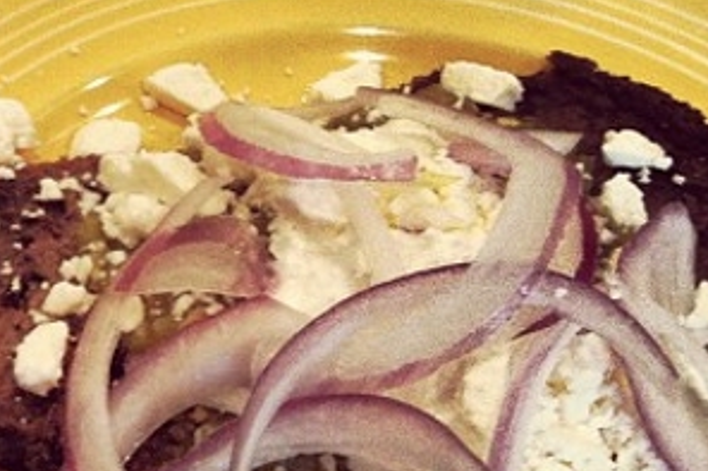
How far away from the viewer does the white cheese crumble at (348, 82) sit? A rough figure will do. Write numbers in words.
forty-six centimetres
